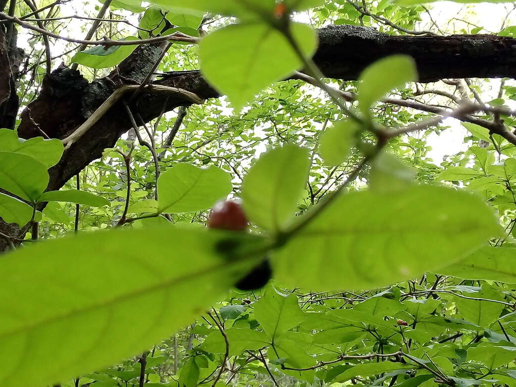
Q: How much is the width of the small green leaflet at pixel [383, 237]? Use meters. A rough figure will do.
A: About 0.02 metres.
Q: Tell me the distance from the viewpoint to the small green leaflet at pixel [383, 237]. Use meters. A rough figure will do.
A: About 0.15 metres.
Q: The small green leaflet at pixel [383, 237] — real length? Use meters. A rough figure will do.
A: About 0.05 metres.
